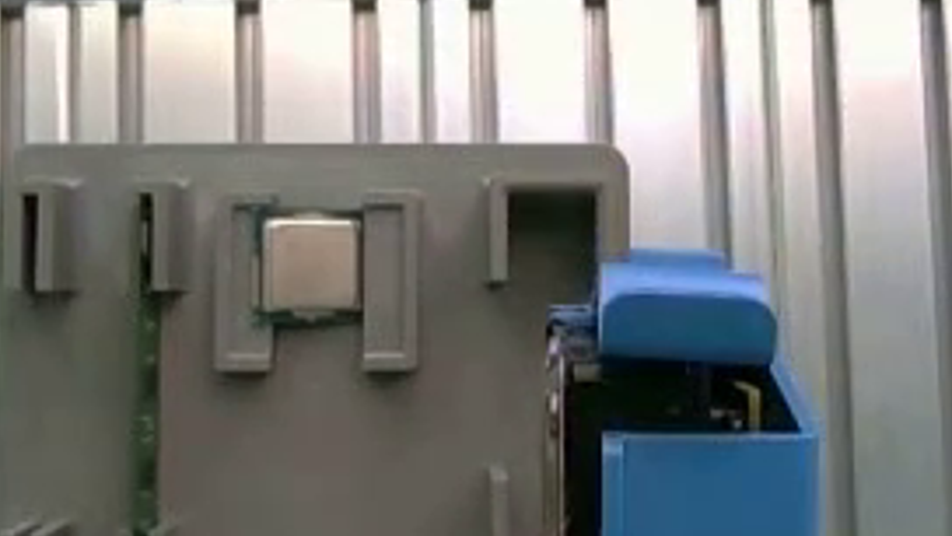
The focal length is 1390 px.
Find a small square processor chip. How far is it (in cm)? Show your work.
Pixel: (313, 271)
Edges: (309, 211), (309, 320)
Size in the image = 320 - 211 = 109 px
Actual size ≈ 3.5 cm
Depth = focal length · actual size / size in the image = 1390 · 3.5 / 109 = 44.6 cm
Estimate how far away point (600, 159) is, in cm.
46.8
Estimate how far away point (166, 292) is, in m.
0.440
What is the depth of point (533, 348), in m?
0.461
